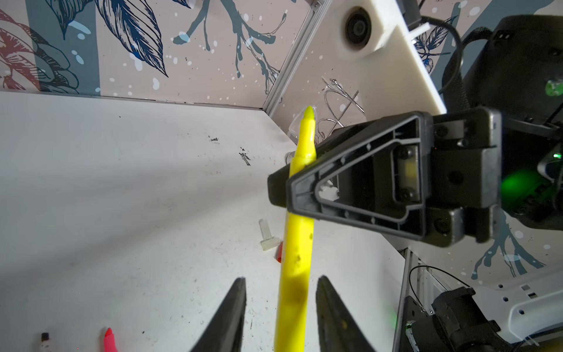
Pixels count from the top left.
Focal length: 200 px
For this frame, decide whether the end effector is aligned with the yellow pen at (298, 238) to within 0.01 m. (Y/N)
N
